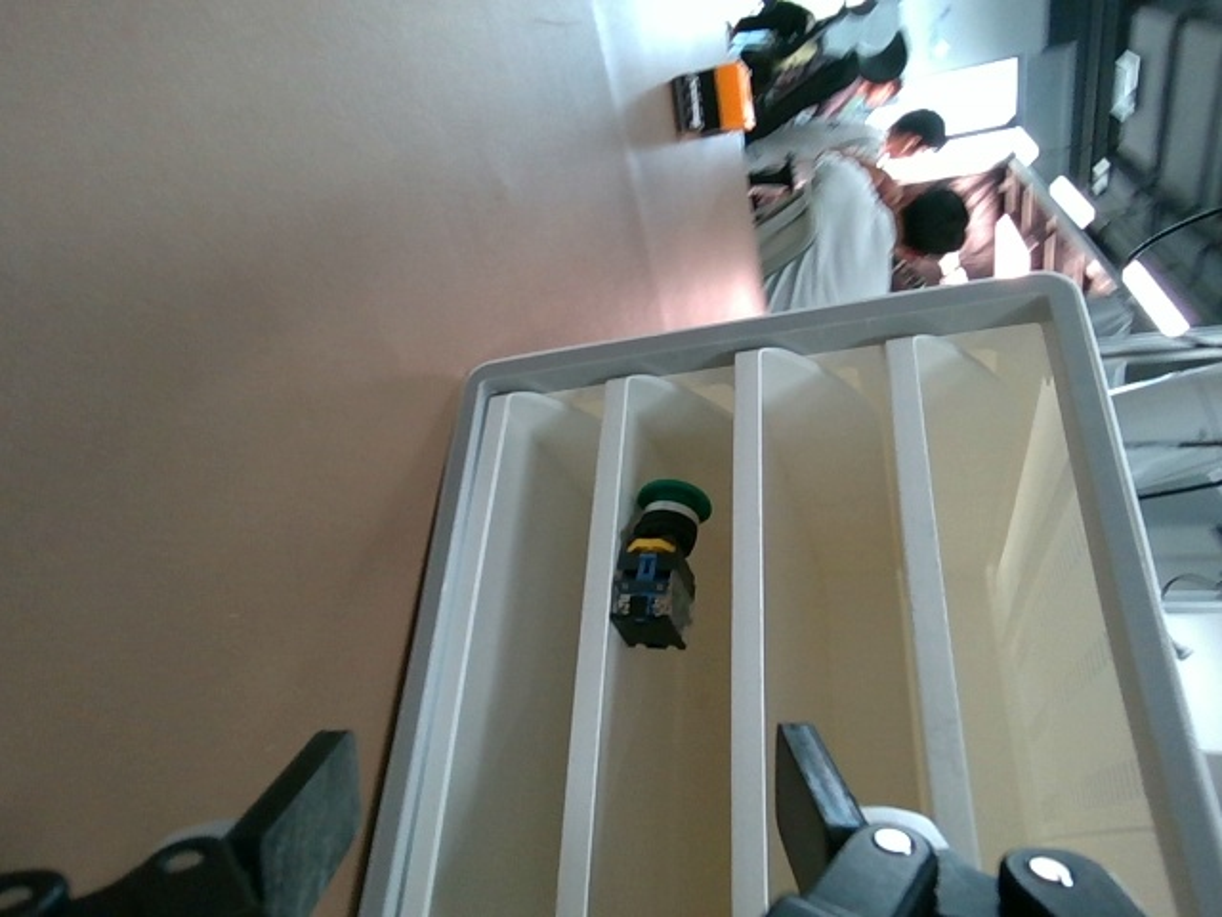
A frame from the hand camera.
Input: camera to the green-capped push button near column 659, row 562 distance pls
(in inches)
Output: 13.4 in
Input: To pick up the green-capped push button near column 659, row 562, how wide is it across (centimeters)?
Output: 3.7 cm
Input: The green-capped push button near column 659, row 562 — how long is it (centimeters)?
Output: 8.3 cm
